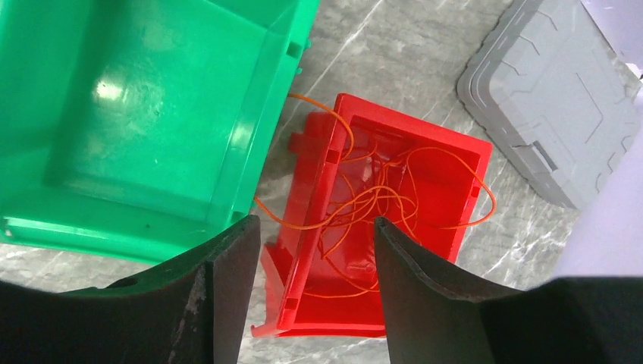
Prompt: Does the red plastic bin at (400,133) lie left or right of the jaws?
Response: The answer is right.

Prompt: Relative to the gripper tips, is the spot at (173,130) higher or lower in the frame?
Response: In the frame, the spot at (173,130) appears higher than the gripper tips.

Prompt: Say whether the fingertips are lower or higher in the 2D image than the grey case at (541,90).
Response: In the 2D image, the fingertips appear lower than the grey case at (541,90).

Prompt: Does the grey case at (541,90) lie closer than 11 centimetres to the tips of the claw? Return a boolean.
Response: False

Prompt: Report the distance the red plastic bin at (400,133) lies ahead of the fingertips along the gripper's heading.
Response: Approx. 0.073 metres.

